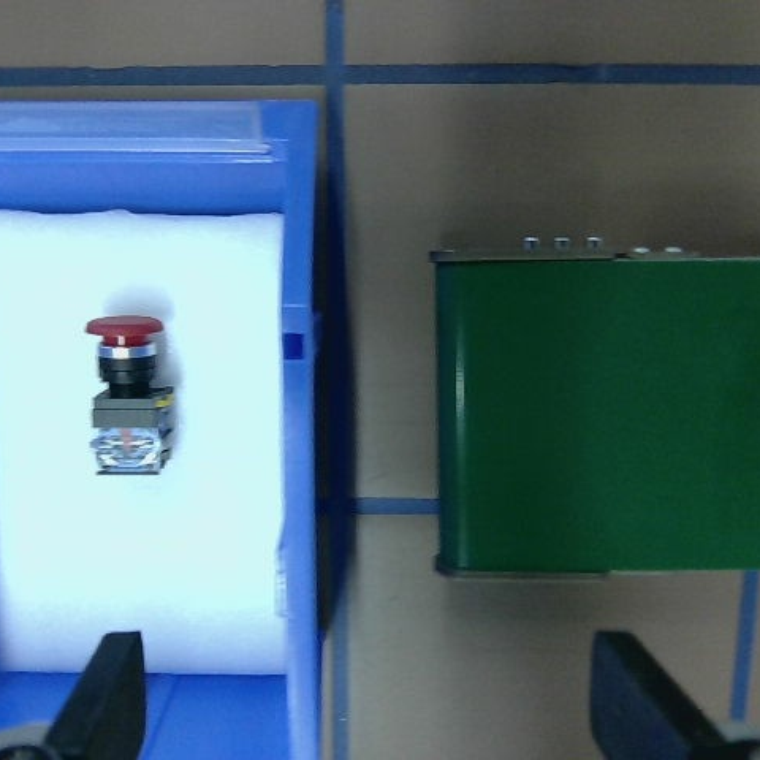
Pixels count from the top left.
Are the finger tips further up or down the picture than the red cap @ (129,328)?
Down.

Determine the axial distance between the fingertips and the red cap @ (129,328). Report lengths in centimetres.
22.0 cm.

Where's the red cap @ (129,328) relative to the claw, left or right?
Left.

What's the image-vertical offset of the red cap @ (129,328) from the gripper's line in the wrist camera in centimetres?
Up: 6.1 cm.

